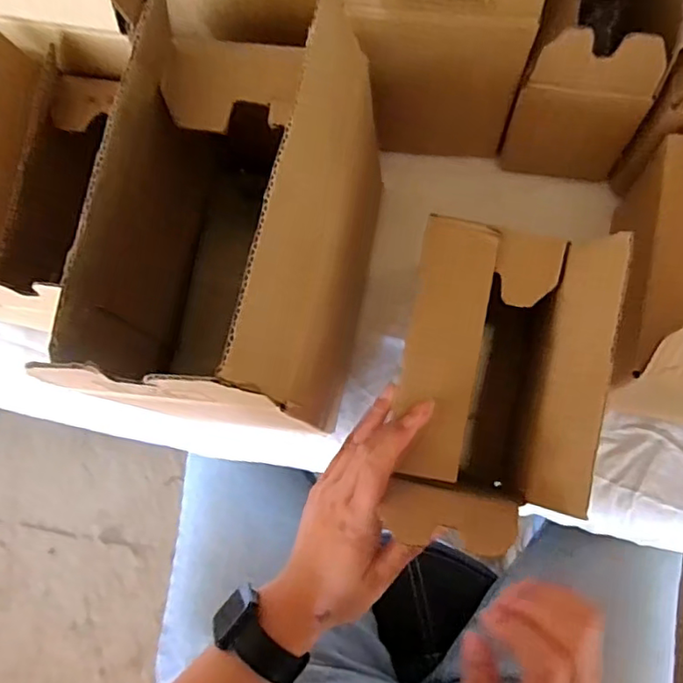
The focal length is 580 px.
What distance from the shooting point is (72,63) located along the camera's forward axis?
0.440 metres

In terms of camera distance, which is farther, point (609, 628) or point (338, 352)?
point (609, 628)

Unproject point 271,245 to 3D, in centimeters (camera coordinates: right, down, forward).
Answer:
(-3.3, -4.6, 28.7)

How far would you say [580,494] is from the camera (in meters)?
0.315

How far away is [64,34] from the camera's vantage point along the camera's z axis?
0.422 metres

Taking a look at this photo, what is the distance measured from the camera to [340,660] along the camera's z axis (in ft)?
1.658

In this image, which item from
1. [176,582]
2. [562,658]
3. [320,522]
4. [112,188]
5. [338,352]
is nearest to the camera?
[562,658]

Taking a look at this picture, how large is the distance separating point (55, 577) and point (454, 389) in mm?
1036

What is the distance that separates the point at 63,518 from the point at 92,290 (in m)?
0.965

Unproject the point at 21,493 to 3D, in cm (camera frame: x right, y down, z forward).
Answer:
(-61.3, 29.7, 115.4)

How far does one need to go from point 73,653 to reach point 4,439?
16.55 inches

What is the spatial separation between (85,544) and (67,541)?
38 millimetres

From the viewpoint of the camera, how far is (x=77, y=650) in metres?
1.081

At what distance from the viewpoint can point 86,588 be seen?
1.086m

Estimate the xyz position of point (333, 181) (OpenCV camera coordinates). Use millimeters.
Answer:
(-3, -93, 342)

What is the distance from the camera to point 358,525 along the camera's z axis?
13.95 inches

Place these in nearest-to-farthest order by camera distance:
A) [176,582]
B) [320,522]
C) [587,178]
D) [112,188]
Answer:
[112,188]
[320,522]
[587,178]
[176,582]

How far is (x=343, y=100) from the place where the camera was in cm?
34.3

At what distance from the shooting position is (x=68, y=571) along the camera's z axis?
3.621 feet

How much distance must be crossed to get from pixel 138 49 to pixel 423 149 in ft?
0.864

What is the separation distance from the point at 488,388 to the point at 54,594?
39.02 inches

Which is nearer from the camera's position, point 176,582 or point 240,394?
point 240,394

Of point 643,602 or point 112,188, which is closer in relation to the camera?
point 112,188
